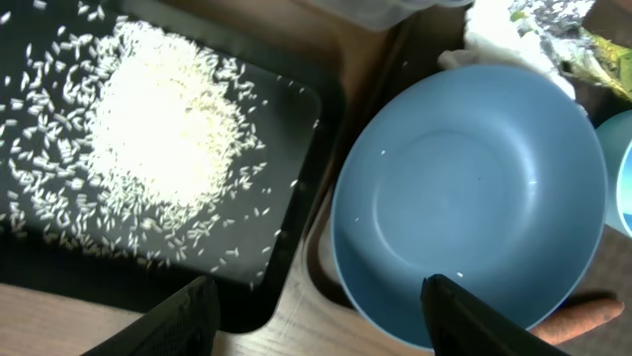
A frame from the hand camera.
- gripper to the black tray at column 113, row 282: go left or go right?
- To bring the tool in line with the black tray at column 113, row 282, nudge it left.
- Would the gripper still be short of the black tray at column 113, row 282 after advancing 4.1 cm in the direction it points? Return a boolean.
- True
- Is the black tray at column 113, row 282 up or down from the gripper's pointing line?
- For pointing at the black tray at column 113, row 282, the required vertical shift in gripper coordinates is down.
